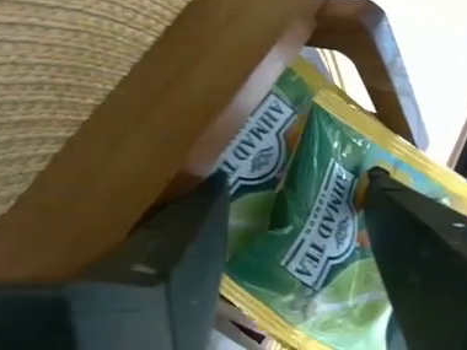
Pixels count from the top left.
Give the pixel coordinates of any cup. I don't see the cup anywhere in the frame.
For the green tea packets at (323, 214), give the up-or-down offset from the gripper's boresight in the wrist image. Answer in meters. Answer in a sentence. Go 0.005 meters down.
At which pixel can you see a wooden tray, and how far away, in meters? (225, 92), 0.092 meters
